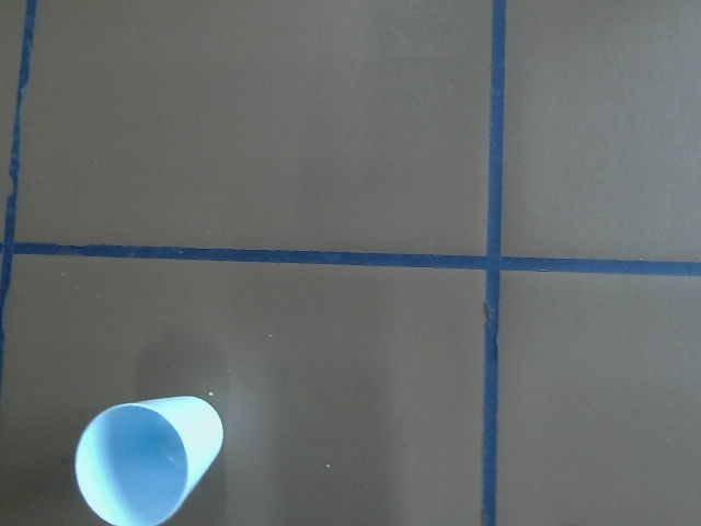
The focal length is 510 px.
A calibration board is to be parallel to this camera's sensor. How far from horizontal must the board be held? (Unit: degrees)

8°

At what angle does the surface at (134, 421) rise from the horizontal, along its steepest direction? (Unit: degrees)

86°

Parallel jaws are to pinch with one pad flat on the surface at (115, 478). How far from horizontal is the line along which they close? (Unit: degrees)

5°

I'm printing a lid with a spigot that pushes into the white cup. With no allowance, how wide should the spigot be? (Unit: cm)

7.1 cm

